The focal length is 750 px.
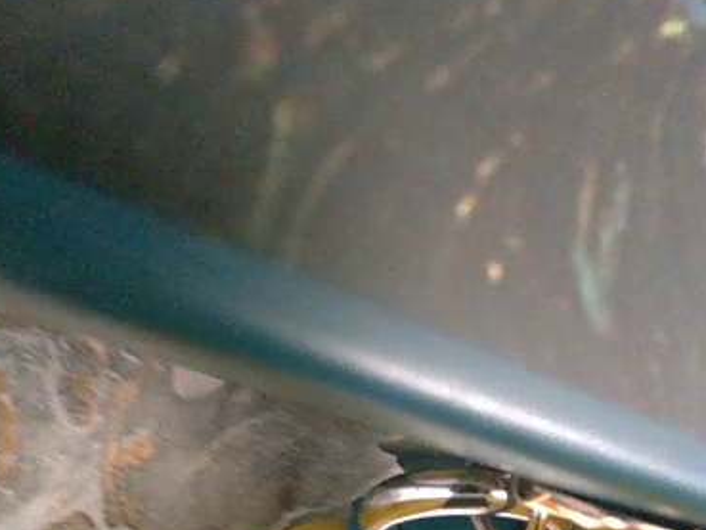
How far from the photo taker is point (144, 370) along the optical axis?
9.5 centimetres

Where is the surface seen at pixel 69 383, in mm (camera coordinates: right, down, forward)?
(-33, 14, 92)

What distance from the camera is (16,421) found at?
89 mm

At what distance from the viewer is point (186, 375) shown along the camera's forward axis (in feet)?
0.320

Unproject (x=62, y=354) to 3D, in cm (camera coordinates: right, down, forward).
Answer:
(-3.4, 1.1, 9.2)

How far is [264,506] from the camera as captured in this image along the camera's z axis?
0.329ft

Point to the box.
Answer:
[395, 108]

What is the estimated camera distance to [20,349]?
9.0 centimetres

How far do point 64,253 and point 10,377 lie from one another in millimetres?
57

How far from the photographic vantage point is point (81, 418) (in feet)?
0.302

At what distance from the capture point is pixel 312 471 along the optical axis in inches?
4.06

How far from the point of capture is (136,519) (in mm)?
93
